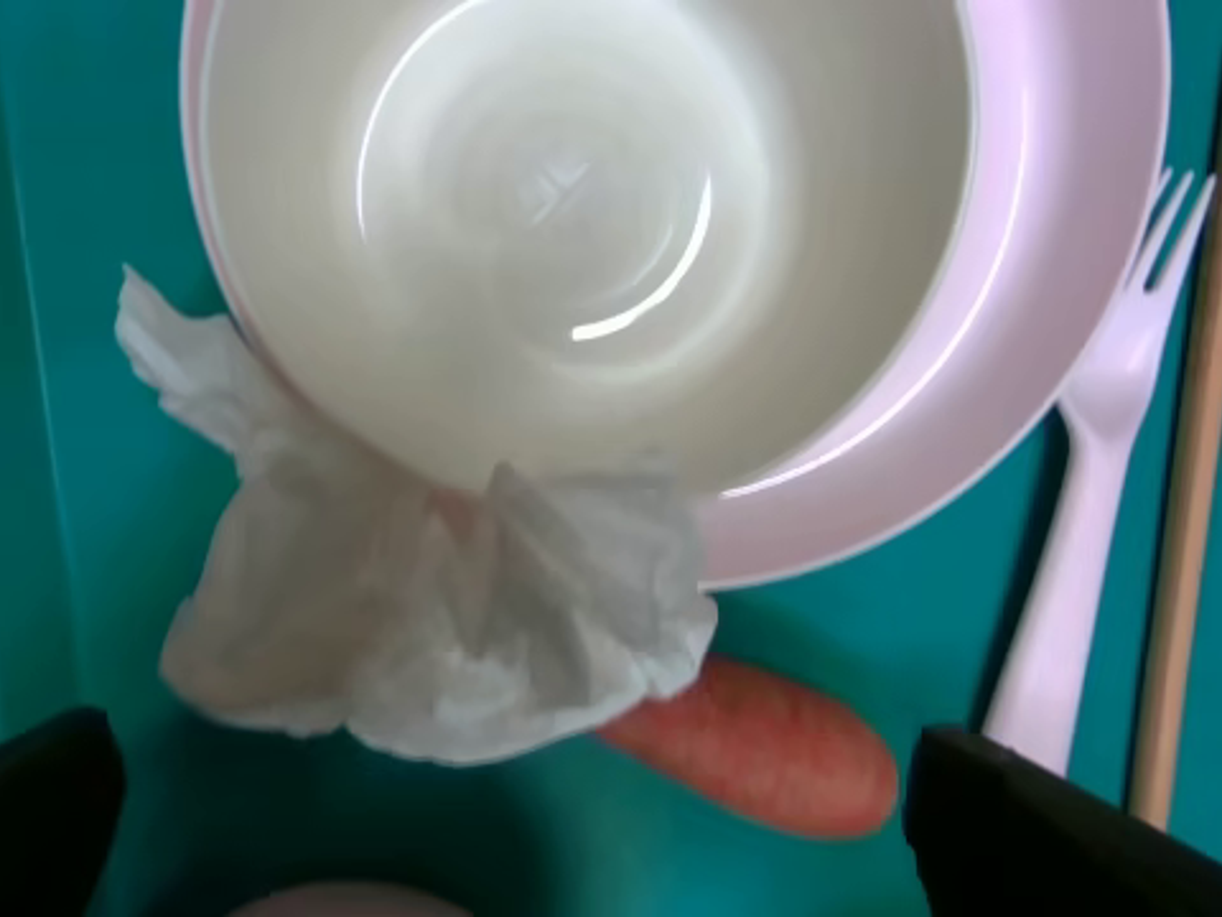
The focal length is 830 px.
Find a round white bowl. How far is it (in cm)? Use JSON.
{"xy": [579, 212], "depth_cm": 17.1}
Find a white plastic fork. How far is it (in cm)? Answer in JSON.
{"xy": [1106, 396], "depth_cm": 17.5}
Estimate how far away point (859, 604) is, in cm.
18.7
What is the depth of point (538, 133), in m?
0.17
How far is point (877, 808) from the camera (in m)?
0.17
